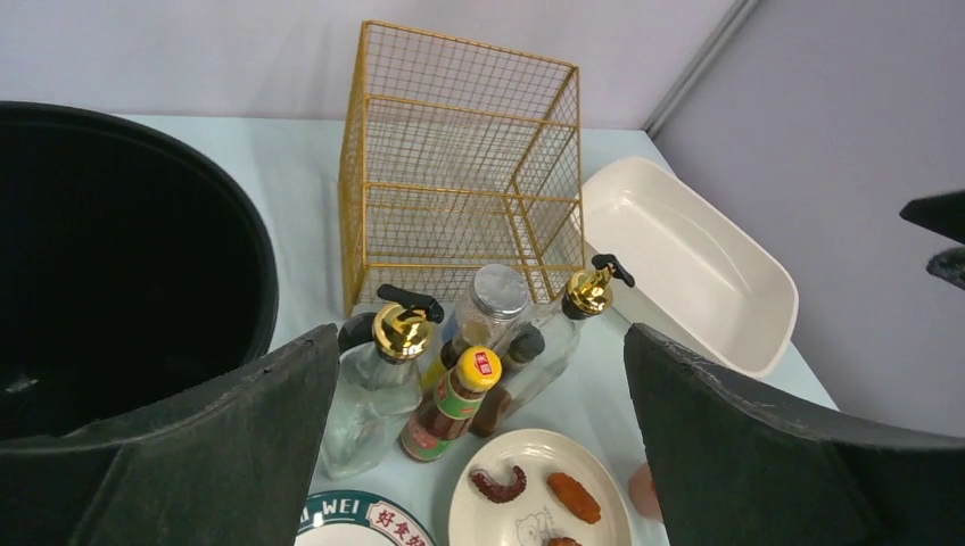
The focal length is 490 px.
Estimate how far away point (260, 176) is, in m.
0.631
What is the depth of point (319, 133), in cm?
71.0
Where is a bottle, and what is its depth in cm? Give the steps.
Pixel: (440, 420)
Edge pixels: (432, 389), (471, 420)
Apparent span = √((471 - 432)² + (420 - 389)²) = 50 px
Real span ≈ 4.1 cm
Distance = focal length × real span / apparent span = 490 × 4.1 / 50 = 40.2 cm
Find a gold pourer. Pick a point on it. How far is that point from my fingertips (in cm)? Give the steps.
Where the fingertips would meet: at (480, 336), depth ≈ 14.9 cm
Gold pourer: at (587, 287), depth ≈ 34.6 cm
Forward = object depth - fingertip depth = 34.6 - 14.9 = 19.7 cm
Right of the fingertips ≈ 7.3 cm
Down from the fingertips ≈ -0.9 cm
Total distance = √(forward² + right² + down²) = √(19.7² + 7.3² + (-0.9)²) = 21.0 cm
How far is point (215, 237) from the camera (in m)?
0.312
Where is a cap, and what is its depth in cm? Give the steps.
Pixel: (480, 366)
Edge pixels: (463, 353), (494, 384)
Apparent span = √((494 - 463)² + (384 - 353)²) = 44 px
Real span ≈ 3.3 cm
Distance = focal length × real span / apparent span = 490 × 3.3 / 44 = 36.8 cm
